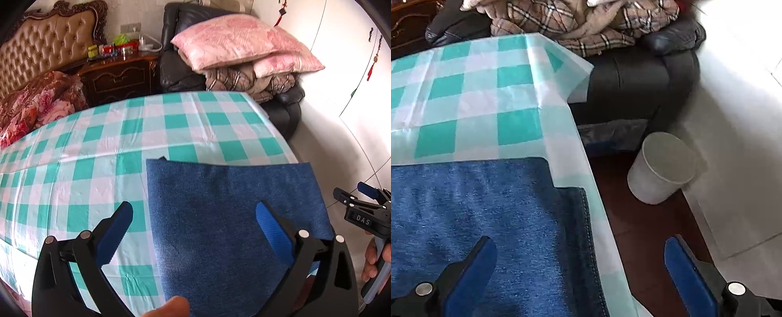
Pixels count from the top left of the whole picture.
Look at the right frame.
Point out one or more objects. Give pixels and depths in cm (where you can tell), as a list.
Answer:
- black leather armchair (644, 79): 72.3 cm
- wastebasket (662, 171)

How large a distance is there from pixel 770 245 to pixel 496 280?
83.0 centimetres

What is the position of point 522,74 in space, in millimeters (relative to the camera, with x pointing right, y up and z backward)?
(-101, 134, -363)

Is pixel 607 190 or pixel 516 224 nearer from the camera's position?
pixel 516 224

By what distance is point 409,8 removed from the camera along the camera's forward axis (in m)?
0.66

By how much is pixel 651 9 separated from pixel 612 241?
660mm

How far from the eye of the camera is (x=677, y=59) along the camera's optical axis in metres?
0.74

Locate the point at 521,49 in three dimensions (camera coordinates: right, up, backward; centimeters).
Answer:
(-11.7, 20.3, -41.0)

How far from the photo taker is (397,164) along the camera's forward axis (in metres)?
0.24

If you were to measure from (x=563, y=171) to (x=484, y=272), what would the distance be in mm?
184

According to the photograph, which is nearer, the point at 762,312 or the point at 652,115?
the point at 762,312

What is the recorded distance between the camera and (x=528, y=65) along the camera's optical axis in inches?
15.04

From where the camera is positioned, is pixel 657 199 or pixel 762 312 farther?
pixel 657 199

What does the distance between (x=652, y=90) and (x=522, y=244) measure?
2.278ft

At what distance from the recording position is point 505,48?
0.41 m

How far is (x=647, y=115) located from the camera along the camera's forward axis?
858 millimetres

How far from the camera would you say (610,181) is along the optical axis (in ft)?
3.43

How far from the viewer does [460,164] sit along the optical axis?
0.619 ft
